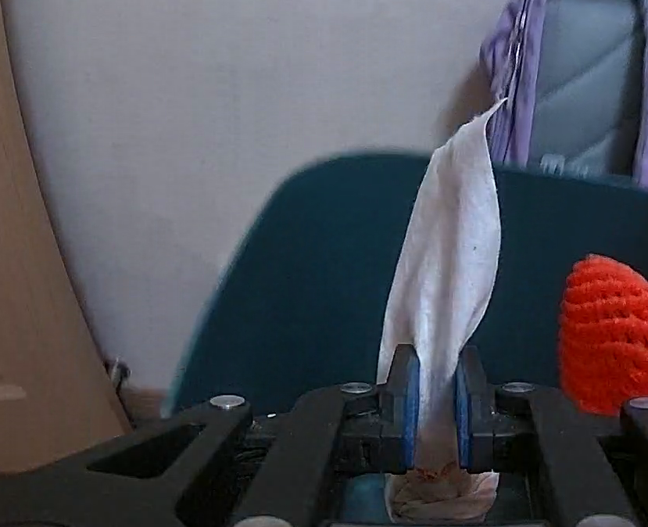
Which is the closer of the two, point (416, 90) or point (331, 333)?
point (331, 333)

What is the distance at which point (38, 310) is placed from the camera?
643mm

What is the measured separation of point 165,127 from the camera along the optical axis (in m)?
0.596

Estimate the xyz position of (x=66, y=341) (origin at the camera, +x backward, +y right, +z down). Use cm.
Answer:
(-68.6, -32.8, 10.1)

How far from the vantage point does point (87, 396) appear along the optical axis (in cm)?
75.2

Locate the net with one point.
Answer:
(638, 340)

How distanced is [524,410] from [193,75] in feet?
1.744

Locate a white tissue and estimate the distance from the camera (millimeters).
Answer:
(454,246), 134 millimeters

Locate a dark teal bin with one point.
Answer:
(317, 277)

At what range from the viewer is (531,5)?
0.400 m

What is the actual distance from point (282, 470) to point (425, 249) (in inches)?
2.98

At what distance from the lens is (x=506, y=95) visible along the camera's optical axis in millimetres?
437

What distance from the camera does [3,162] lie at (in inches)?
20.47

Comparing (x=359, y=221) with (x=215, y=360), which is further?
(x=359, y=221)

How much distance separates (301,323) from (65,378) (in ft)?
1.812

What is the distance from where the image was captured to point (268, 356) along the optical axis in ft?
0.867

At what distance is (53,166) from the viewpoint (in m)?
0.630

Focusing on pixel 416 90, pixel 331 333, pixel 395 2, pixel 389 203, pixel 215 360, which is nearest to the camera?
pixel 215 360

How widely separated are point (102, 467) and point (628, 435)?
83 mm

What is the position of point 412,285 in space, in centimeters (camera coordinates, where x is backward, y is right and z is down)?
(-13.8, 2.1, 0.5)
